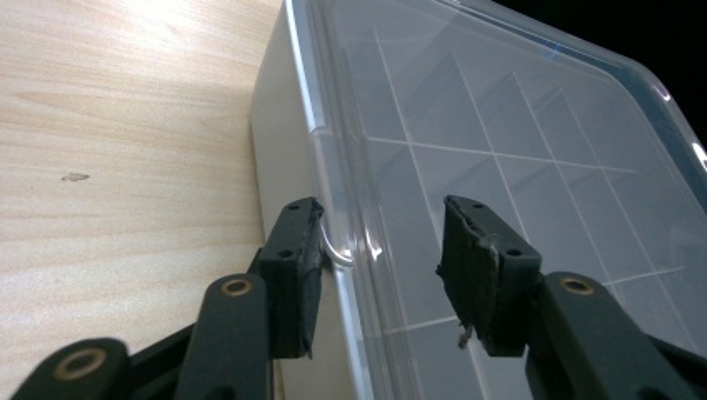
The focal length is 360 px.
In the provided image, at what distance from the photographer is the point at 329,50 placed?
125mm

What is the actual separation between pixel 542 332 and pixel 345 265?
4.3cm

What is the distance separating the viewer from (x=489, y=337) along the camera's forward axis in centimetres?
7.4

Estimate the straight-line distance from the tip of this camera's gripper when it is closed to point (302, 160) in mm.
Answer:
34

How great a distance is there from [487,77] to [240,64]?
150mm

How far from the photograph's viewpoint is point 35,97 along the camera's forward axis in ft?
0.499

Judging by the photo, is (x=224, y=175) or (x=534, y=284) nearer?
(x=534, y=284)

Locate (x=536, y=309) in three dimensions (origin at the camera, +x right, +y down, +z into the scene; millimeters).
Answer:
(35, 21, 68)

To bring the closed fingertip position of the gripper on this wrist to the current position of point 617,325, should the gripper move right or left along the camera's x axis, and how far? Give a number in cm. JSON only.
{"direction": "right", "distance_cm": 3.2}

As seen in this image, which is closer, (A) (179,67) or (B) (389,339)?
(B) (389,339)

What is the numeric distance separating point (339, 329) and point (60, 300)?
0.369ft

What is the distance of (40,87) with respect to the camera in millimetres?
155

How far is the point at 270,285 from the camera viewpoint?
72 mm

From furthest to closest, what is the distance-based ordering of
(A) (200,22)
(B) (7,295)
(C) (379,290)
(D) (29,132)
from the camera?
(A) (200,22) > (D) (29,132) > (B) (7,295) > (C) (379,290)

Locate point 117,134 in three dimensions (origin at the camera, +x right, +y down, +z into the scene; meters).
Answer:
(-0.107, -0.030, 0.163)

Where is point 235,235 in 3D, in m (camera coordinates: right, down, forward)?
(-0.056, 0.017, 0.171)

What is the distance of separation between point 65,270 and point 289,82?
109 millimetres

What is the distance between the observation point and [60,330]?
0.126 metres

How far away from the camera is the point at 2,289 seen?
12.3 cm

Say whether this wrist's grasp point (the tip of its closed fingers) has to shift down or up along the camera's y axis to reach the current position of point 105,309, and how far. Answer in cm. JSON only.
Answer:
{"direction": "down", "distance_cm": 3.4}

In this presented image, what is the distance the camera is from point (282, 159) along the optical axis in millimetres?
150

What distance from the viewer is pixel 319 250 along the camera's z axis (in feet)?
0.285

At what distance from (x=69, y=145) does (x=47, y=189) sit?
0.021m

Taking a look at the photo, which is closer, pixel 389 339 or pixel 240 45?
pixel 389 339

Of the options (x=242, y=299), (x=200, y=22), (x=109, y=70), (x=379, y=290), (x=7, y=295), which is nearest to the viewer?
(x=242, y=299)

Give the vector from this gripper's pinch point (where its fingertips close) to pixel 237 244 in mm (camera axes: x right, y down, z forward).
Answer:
(-64, 13, 57)
